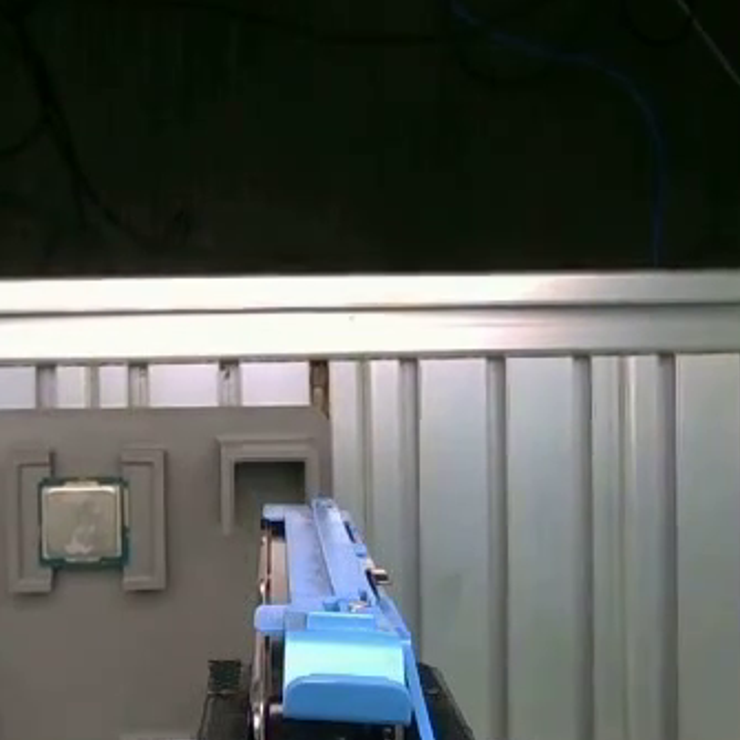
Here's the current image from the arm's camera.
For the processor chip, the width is 37 mm.
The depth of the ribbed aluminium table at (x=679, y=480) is 397 mm.
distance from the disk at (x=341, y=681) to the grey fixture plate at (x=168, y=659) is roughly 274 mm
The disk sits 120 mm from the camera.
